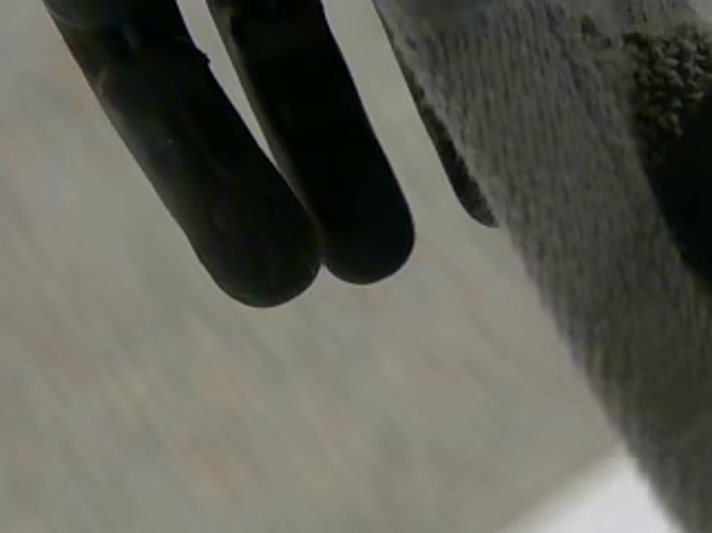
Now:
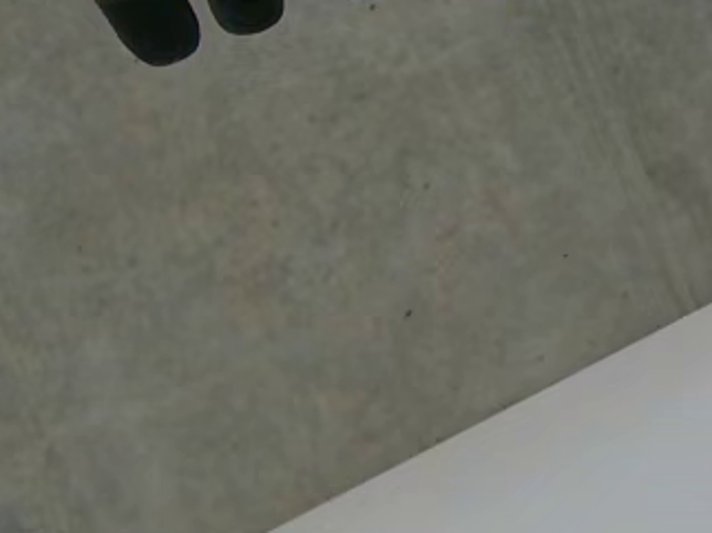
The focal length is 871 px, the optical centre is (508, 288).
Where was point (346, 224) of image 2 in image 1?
[308, 362]
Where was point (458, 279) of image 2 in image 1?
[442, 405]
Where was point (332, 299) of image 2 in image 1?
[303, 449]
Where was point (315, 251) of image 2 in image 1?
[276, 397]
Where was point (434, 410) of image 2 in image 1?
out of view
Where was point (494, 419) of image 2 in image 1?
out of view
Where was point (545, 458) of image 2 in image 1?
out of view
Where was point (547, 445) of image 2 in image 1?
out of view
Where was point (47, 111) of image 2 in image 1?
out of view
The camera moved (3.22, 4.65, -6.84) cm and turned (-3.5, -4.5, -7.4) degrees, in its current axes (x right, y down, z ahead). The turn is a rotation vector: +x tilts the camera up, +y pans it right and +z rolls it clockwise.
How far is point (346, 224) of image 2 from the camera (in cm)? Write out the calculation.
Same point in image 1: (308, 362)
Lens distortion: small
Without the rotation = (308, 362) rotated by (3.5, 4.5, 7.4) degrees = (375, 287)
Parallax in y = 287 − 224 = 63 px
Pixels from centre = 287 − 288 = -1 px
Depth = (focal length × move down − pixels from centre × move ahead) / parallax = (871 × 4.65 − (-1) × (-6.84)) / 63 = (4050.15 − 6.84) / 63 = 4043.31 / 63 = 64.2 cm
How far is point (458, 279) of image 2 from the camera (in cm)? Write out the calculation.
Same point in image 1: (442, 405)
Lens distortion: small
Without the rotation = (442, 405) rotated by (3.5, 4.5, 7.4) degrees = (500, 346)
Parallax in y = 346 − 279 = 67 px
Pixels from centre = 346 − 288 = 58 px
Depth = (focal length × move down − pixels from centre × move ahead) / parallax = (871 × 4.65 − 58 × (-6.84)) / 67 = (4050.15 − (-396.72)) / 67 = 4446.87 / 67 = 66.4 cm
